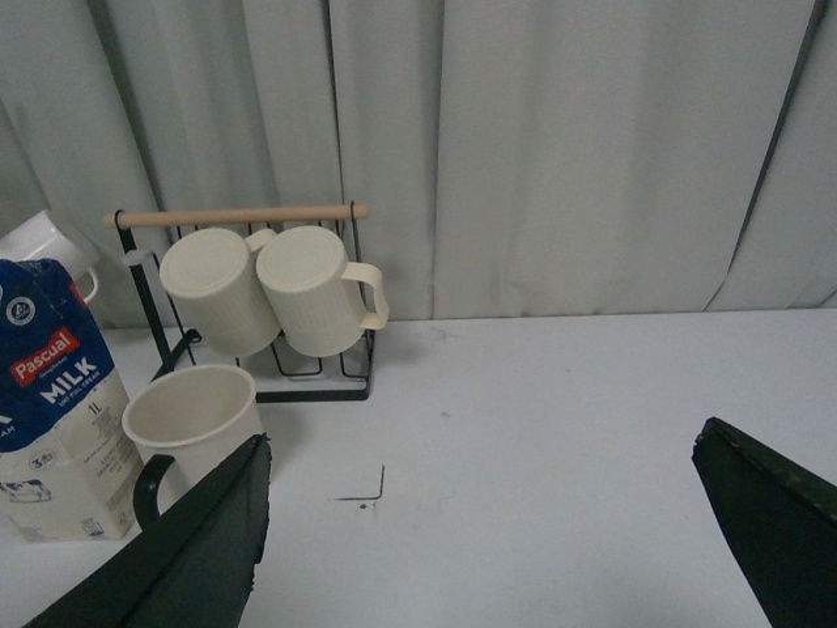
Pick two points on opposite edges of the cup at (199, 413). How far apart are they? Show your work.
Real span ≈ 9.4 cm
Edge pixels: (143, 458), (250, 374)
Span in the image = √((250 - 143)² + (458 - 374)²) = 136 px
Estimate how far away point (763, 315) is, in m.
0.642
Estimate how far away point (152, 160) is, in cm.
53.0
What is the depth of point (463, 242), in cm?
57.4
